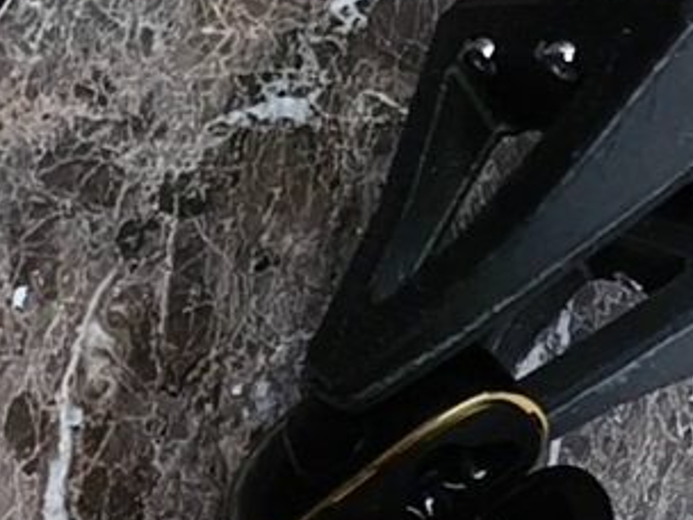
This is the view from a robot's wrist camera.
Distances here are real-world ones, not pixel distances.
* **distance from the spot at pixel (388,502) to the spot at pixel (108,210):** 120 mm
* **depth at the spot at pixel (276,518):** 111 mm
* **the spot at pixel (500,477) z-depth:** 113 mm
